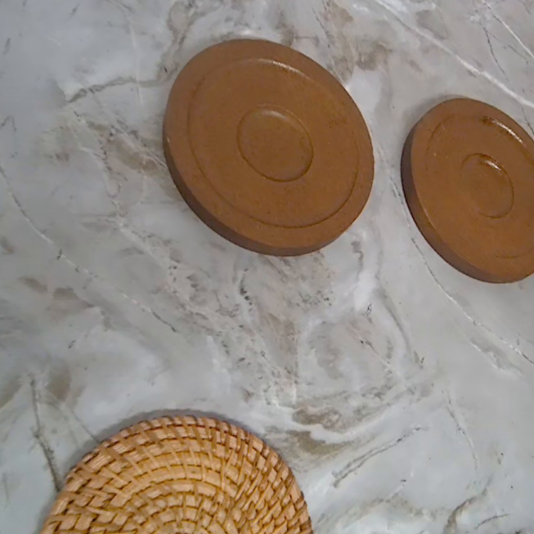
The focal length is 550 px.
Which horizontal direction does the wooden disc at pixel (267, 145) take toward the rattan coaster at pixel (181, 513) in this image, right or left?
left
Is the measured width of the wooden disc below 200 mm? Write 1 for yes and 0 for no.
1
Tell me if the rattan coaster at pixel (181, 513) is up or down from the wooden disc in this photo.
down
